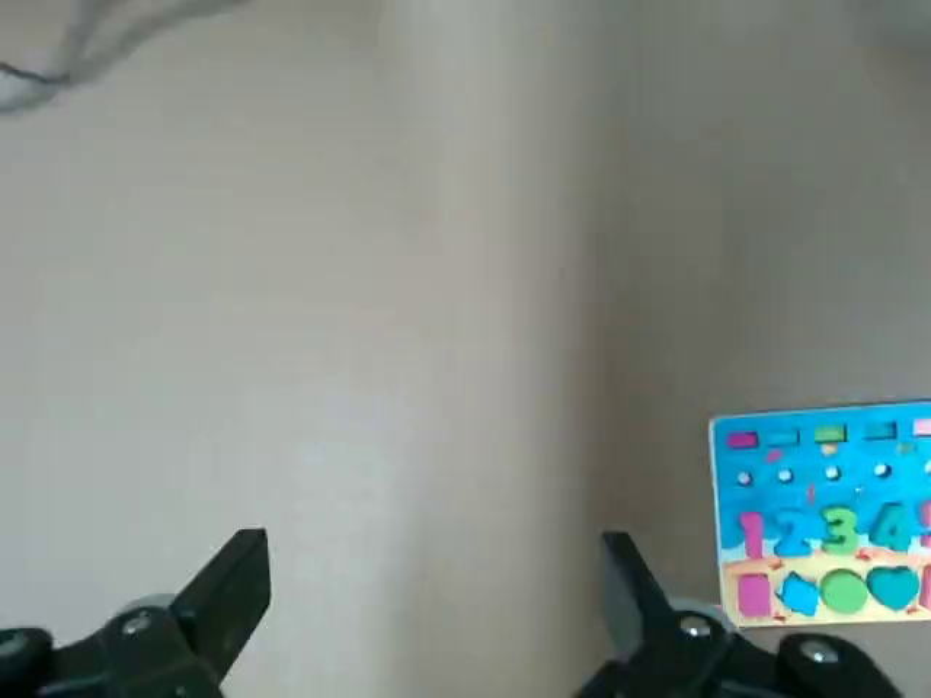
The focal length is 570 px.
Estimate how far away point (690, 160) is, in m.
0.468
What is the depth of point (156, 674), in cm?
8.1
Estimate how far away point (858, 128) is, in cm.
45.6
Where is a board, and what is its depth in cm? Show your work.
Pixel: (822, 516)
Edges: (818, 409), (830, 623)
Size in the image = √((830 − 818)² + (623 − 409)²) = 214 px
True size ≈ 17.8 cm
Depth = focal length × true size ÷ size in the image = 570 × 17.8 ÷ 214 = 47.4 cm
